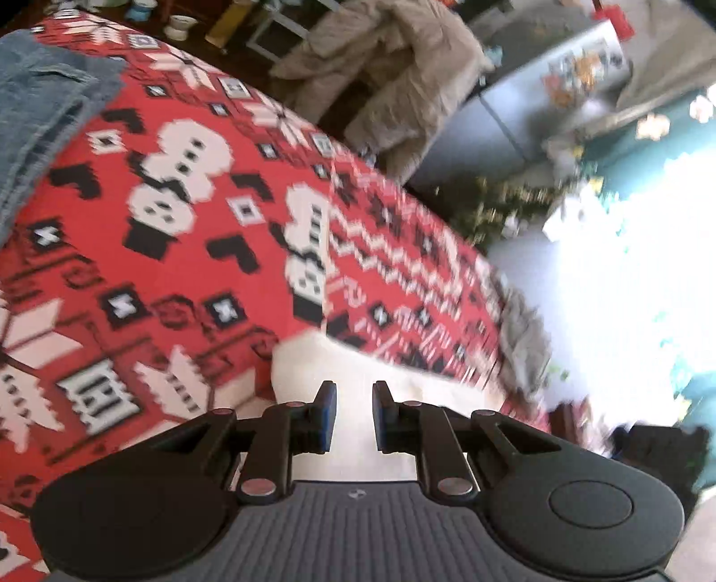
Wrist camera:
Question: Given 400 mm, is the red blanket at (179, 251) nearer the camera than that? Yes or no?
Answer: Yes.

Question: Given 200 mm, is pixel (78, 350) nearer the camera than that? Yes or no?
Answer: Yes.

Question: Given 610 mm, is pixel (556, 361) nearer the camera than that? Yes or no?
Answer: No.

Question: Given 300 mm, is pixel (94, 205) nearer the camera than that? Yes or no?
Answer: Yes.

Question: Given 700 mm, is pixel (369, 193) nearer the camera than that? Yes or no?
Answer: Yes.

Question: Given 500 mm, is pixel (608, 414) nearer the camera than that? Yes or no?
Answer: No.

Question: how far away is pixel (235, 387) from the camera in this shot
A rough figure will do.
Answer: It's about 190 mm away.

